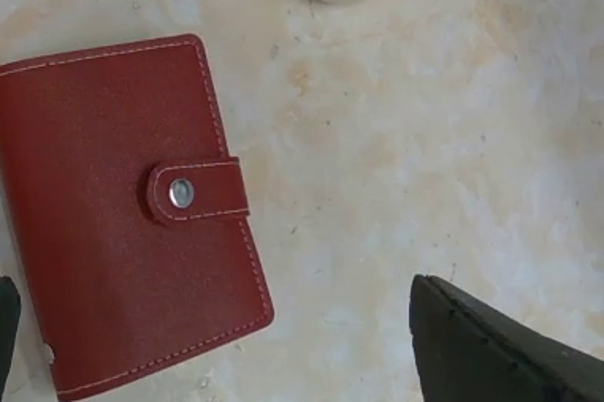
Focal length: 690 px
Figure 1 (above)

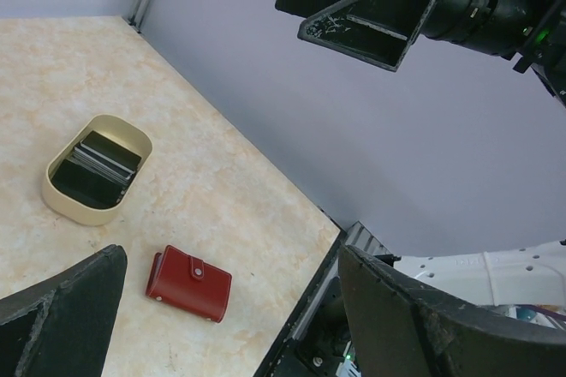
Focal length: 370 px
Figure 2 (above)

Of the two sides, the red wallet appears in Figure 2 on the left.
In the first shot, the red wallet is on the left.
